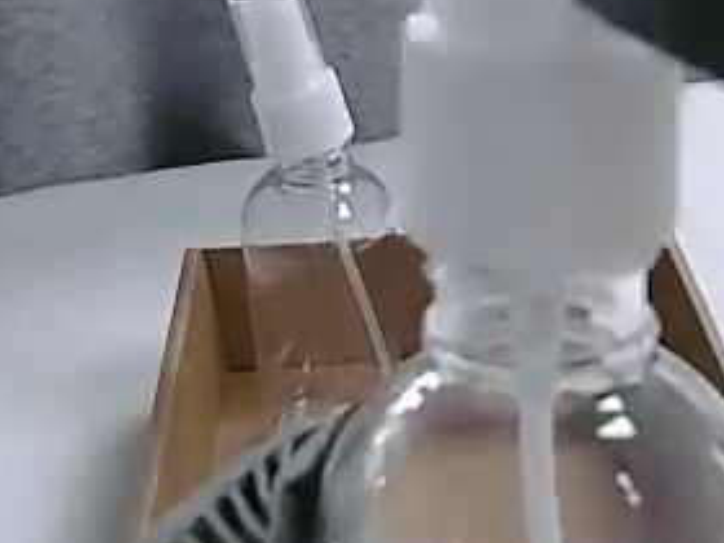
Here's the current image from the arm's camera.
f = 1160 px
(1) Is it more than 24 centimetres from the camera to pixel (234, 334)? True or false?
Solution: True.
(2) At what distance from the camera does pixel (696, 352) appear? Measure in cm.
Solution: 34.6
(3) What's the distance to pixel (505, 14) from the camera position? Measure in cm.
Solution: 8.6
